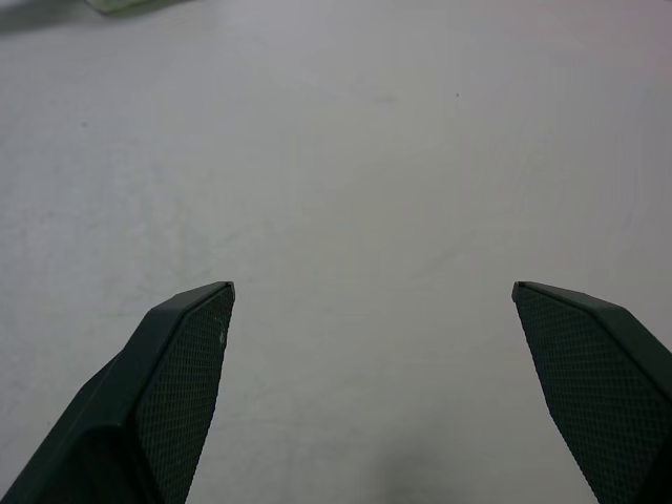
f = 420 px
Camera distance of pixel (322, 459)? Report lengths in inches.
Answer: Close to 5.6 inches.
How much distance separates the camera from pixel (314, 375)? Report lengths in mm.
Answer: Depth: 161 millimeters.
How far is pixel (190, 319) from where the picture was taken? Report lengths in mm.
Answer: Pixel (190, 319) sits about 75 millimeters away.
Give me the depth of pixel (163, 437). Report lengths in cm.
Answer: I'd estimate 6.2 centimeters.
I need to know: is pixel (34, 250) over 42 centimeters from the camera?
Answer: Nope
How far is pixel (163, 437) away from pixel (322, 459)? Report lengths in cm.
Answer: They're about 9.3 centimeters apart.
